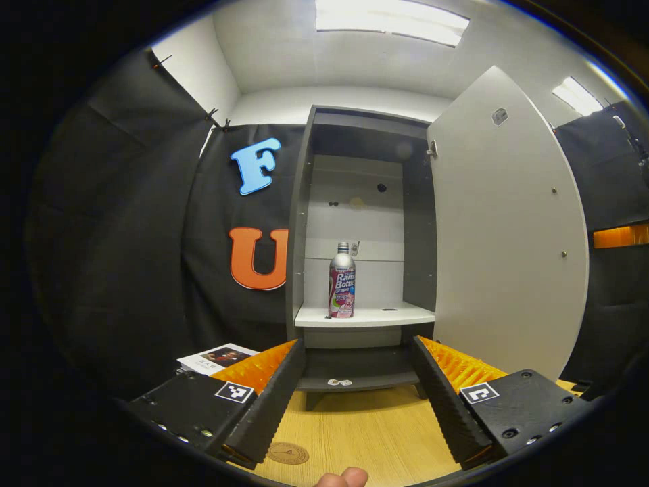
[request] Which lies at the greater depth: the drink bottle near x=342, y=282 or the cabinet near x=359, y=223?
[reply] the cabinet
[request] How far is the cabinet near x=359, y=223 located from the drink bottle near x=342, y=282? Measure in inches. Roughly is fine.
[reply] 12 in
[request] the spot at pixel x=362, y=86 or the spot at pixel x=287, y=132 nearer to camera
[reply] the spot at pixel x=287, y=132
